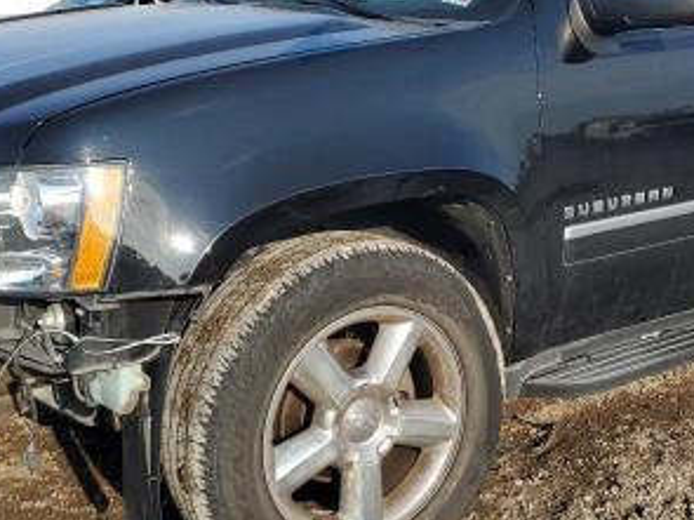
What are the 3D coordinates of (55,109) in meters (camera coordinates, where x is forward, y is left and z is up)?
(2.65, 0.64, 0.33)

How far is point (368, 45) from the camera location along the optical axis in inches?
117

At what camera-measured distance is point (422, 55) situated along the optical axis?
300cm

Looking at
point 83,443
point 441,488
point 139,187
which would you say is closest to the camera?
point 139,187

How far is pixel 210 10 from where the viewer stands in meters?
3.62

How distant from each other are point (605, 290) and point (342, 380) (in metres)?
0.95

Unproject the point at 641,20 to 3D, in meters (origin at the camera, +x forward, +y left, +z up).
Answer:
(3.18, -0.81, 0.66)

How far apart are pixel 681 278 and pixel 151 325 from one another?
5.69 feet

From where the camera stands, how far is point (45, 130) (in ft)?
8.52

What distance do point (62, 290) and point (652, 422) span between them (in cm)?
222

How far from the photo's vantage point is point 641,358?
11.5ft

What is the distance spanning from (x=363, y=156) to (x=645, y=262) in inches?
43.0

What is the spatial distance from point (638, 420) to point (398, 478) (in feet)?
3.95

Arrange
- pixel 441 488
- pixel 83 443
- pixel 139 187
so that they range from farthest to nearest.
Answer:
pixel 83 443, pixel 441 488, pixel 139 187

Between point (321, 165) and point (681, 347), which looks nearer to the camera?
point (321, 165)

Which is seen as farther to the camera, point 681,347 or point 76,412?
point 681,347

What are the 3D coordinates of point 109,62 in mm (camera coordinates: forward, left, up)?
(2922, 580, 485)

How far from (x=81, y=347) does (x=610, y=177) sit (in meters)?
1.54

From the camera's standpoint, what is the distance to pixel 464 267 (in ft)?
10.6

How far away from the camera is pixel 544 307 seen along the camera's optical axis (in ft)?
10.9

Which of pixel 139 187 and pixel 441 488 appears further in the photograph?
pixel 441 488

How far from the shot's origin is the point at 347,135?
2.84 m

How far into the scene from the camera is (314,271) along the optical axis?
2.79 metres
